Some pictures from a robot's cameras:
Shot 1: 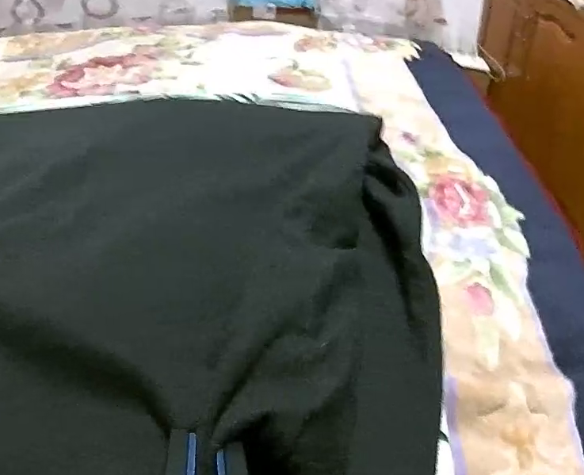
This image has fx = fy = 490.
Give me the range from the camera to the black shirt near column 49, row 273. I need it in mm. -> The camera is 167mm from the black shirt near column 49, row 273.
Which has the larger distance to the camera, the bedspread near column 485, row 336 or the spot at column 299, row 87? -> The spot at column 299, row 87, by depth.
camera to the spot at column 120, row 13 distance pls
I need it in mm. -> Its depth is about 1765mm.
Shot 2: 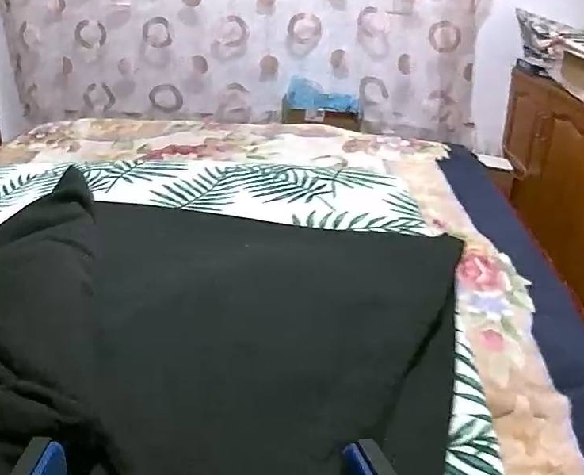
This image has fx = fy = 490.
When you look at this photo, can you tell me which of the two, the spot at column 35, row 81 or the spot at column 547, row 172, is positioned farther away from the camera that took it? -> The spot at column 35, row 81 is further.
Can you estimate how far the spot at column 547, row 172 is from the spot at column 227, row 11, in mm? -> It's about 1427mm.
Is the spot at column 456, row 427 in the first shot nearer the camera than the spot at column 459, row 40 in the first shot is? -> yes
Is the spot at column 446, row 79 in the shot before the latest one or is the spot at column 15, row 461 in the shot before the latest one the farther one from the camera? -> It's the spot at column 446, row 79 in the shot before the latest one.
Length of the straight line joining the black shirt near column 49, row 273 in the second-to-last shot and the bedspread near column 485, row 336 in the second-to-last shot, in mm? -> Around 484mm, point to point.
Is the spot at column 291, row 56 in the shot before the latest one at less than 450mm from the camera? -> no
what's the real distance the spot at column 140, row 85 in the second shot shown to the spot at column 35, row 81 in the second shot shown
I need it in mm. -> Roughly 538mm.
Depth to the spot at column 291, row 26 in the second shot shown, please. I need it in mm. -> Estimated at 1987mm.
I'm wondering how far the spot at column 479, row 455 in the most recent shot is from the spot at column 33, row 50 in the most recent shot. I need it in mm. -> The distance is about 2419mm.
